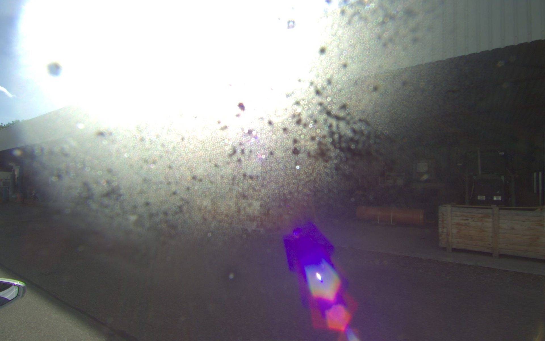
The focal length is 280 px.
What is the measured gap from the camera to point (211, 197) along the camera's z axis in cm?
1020

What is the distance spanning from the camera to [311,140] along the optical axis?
19541mm

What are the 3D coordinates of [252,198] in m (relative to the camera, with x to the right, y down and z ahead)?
(-0.65, 0.71, 9.04)

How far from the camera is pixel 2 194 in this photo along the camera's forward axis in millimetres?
22528

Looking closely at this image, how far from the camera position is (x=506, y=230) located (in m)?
5.55

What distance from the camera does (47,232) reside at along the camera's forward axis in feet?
26.1

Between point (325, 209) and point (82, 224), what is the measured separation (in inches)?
360

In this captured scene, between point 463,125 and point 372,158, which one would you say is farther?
point 372,158

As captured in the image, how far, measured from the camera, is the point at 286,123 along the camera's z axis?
16.2 meters

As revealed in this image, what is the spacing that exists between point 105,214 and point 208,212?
18.5 feet

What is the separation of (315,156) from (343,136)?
5.12 metres

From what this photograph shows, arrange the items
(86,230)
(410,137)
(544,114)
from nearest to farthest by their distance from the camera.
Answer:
(86,230)
(544,114)
(410,137)

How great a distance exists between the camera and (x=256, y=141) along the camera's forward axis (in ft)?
31.8

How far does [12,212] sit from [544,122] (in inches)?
982

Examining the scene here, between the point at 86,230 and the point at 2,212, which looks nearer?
the point at 86,230

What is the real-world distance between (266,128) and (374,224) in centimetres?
961

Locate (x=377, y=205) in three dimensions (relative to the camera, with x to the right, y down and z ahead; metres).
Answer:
(4.24, 1.14, 11.27)

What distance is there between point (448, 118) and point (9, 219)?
759 inches

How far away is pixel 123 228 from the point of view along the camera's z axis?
29.4 feet

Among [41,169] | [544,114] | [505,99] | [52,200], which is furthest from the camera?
[41,169]

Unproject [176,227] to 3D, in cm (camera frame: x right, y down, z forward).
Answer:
(-311, 161, 898)

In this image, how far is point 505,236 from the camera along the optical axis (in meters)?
5.54

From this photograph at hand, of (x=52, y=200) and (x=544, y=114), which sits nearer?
(x=544, y=114)
